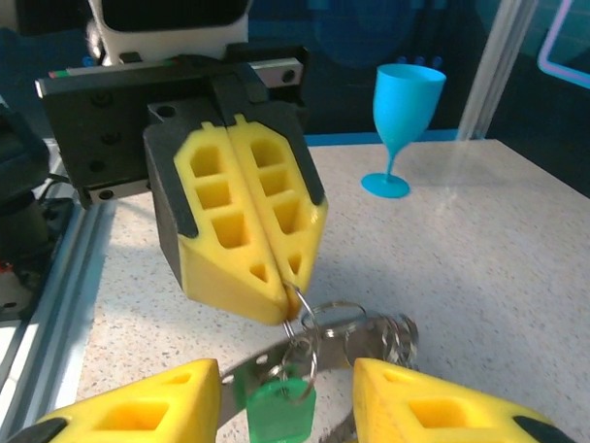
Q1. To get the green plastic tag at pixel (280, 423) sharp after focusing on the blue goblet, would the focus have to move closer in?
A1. yes

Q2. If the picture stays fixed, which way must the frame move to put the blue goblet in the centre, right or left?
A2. right

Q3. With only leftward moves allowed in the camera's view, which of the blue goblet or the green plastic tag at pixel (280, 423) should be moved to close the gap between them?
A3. the blue goblet

